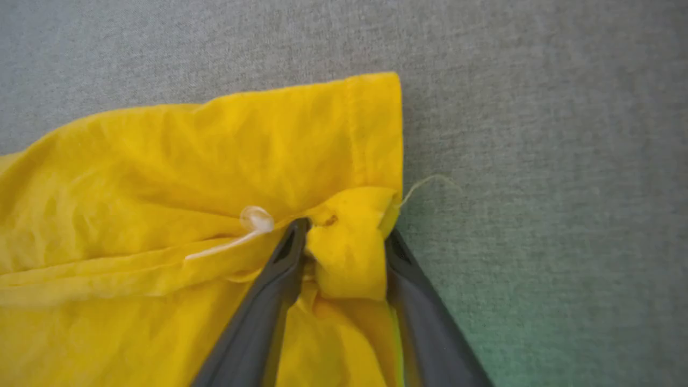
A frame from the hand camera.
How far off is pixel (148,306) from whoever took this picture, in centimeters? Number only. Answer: 10.6
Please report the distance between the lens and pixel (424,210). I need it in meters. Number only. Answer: 0.090
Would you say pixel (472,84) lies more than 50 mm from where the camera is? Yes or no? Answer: yes
